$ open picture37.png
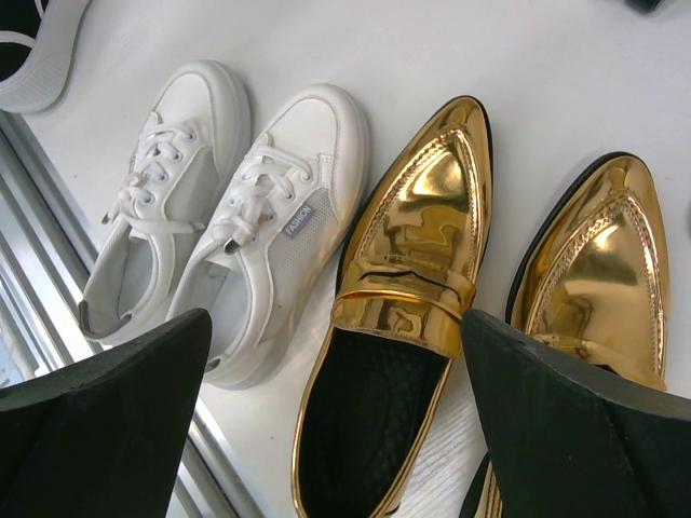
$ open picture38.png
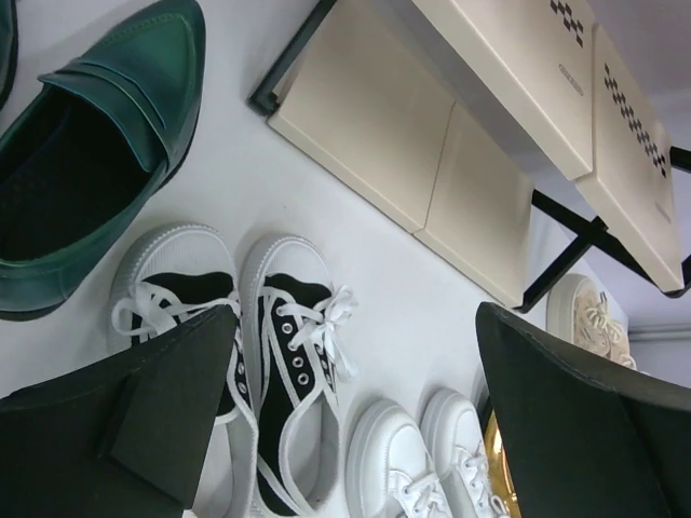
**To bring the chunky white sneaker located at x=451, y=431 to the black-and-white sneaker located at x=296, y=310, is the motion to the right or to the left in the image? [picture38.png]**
left

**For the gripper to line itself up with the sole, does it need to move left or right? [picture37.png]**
left

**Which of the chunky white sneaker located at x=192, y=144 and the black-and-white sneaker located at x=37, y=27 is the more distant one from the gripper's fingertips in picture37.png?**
the black-and-white sneaker

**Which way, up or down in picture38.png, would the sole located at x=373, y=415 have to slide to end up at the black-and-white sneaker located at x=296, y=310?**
up

